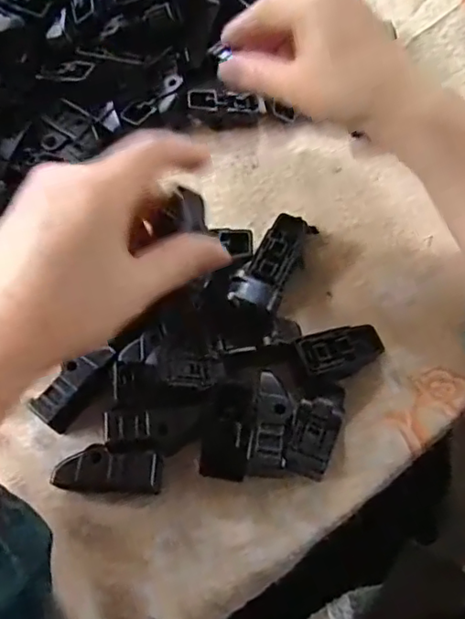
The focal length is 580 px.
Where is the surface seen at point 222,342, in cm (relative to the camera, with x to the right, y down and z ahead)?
(-0.5, 1.7, 30.7)

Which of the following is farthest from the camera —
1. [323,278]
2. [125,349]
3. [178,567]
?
[323,278]

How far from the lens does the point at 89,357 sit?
300 mm

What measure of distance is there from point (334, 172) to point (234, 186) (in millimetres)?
65

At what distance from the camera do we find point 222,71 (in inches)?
13.37

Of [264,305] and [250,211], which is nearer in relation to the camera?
[264,305]

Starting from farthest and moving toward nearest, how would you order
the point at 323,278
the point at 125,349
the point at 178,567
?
1. the point at 323,278
2. the point at 125,349
3. the point at 178,567

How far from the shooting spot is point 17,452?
29.8cm

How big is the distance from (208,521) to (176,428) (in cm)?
4.6

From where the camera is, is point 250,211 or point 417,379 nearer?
point 417,379

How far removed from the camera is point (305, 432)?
28.6 centimetres

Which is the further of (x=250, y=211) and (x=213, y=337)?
(x=250, y=211)

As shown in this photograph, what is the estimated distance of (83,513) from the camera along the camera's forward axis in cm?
28.5

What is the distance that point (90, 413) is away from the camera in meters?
0.309

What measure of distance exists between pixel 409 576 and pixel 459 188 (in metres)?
0.300

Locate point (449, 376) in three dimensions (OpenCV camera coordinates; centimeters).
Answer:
(11.6, 3.6, 30.7)

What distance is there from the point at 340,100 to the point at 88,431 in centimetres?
22.0

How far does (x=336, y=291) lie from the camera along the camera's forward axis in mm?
336

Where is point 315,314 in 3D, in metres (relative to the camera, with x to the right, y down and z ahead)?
(0.047, 0.003, 0.328)

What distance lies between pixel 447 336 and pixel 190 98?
22.2cm

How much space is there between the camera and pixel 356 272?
342mm

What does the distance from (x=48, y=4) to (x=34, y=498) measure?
0.303 m

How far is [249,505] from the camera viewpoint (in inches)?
11.13
